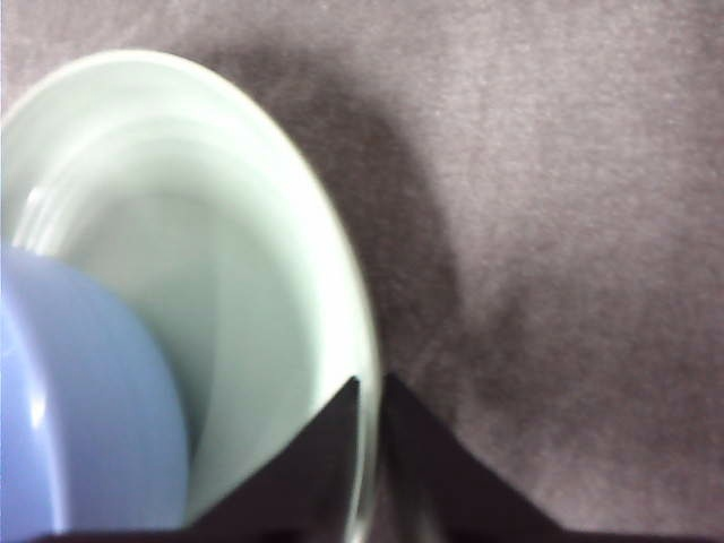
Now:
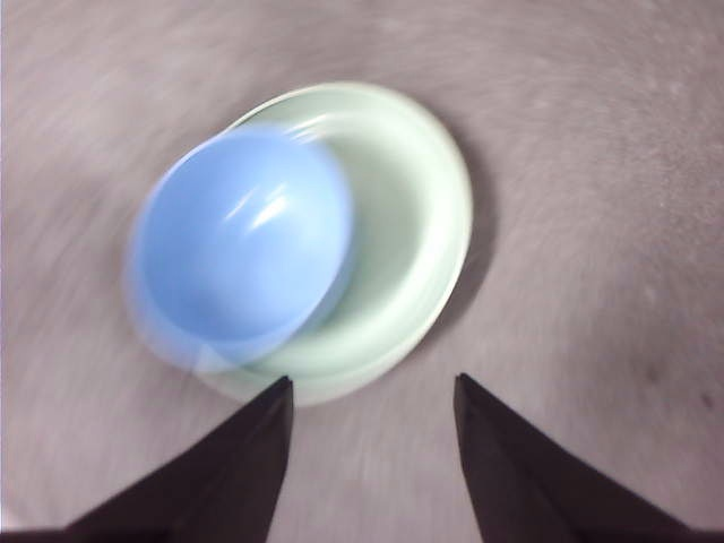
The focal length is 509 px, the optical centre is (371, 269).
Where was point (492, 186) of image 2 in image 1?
[425, 182]
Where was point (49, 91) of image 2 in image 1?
out of view
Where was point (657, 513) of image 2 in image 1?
on the gripper
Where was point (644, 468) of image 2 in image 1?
out of view
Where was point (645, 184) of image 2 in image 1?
out of view
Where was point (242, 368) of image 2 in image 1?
out of view
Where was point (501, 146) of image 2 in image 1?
[424, 91]
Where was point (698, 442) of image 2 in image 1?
out of view
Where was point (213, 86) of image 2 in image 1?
out of view
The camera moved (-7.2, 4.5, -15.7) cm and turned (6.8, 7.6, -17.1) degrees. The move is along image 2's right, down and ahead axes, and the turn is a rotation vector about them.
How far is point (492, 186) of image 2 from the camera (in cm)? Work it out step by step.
In image 1: (425, 182)
Lens distortion: small
Without the rotation = (425, 182) rotated by (-6.8, -7.6, 17.1) degrees = (372, 252)
Parallax in x = 372 − 492 = -120 px
Pixels from centre = 372 − 371 = 1 px
Depth = (focal length × move right − pixels from centre × move ahead) / parallax = (509 × (-7.2) − 1 × (-15.7)) / (-120) = (-3664.8 − (-15.7)) / (-120) = -3649.1 / (-120) = 30.4 cm
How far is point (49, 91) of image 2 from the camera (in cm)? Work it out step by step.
In image 1: out of view, so can't triangulate
Estimated depth ≈ 47.0 cm
